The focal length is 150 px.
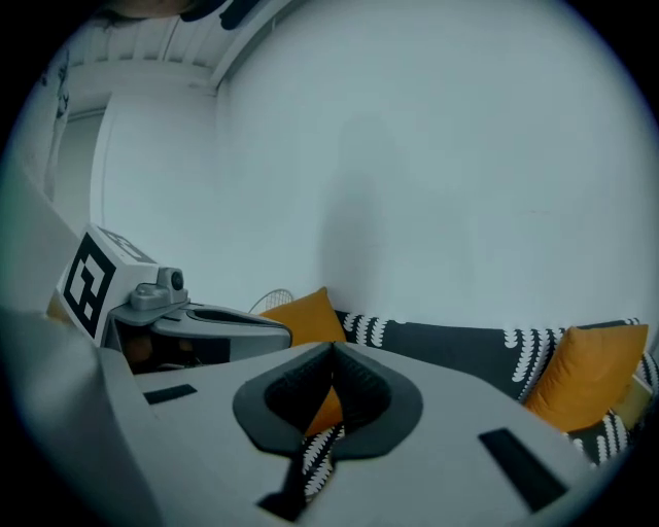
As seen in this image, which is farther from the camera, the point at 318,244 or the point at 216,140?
the point at 216,140

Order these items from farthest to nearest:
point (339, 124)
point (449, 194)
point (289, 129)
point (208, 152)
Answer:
point (208, 152) → point (289, 129) → point (339, 124) → point (449, 194)

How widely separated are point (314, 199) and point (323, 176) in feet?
0.378

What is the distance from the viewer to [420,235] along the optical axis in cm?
50.8

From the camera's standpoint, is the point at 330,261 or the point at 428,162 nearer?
the point at 428,162

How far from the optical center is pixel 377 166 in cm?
53.0

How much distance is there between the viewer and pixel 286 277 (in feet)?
3.082

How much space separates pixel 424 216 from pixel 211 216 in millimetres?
1551

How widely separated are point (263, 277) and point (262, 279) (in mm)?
28

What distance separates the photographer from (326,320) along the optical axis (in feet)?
2.175

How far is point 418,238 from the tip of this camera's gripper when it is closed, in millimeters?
538

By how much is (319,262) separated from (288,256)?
0.226 metres

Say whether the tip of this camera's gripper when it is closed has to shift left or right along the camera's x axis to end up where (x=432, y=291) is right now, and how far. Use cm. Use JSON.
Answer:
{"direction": "right", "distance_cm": 38.7}

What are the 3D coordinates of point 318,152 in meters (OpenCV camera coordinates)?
(-0.062, -0.522, 0.644)

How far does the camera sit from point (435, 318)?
0.527 metres

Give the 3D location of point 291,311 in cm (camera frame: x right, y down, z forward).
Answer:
(-16.8, 20.5, 63.0)

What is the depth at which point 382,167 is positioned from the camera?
521 mm

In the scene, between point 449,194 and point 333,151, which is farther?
point 333,151

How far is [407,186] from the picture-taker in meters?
0.494

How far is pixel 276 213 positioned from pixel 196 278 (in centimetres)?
92.7

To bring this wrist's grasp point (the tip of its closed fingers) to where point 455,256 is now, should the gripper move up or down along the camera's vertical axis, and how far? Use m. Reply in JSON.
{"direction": "up", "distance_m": 0.074}

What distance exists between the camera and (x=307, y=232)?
2.558ft

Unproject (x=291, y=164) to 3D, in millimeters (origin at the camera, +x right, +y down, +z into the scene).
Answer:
(-215, -534, 744)

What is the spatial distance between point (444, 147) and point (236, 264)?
159.0 centimetres

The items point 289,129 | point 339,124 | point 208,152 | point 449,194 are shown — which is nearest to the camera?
point 449,194

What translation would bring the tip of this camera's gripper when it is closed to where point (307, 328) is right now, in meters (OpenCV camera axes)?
(-0.092, 0.216, 0.494)

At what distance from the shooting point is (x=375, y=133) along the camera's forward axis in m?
0.492
